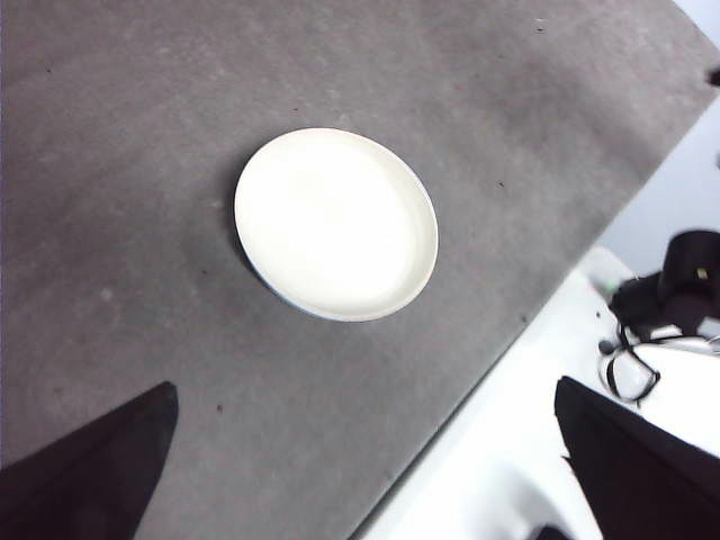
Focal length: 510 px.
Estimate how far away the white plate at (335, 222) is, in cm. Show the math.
Actual span: about 19.8 cm
Edges: (236, 224), (435, 224)
Span in pixels = 435 - 236 = 199 px
Distance from the camera = focal length * actual span / span in pixels = 510 * 19.8 / 199 = 50.7 cm
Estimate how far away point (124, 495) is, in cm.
10.0
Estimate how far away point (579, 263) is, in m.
0.60
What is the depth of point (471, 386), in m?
0.51
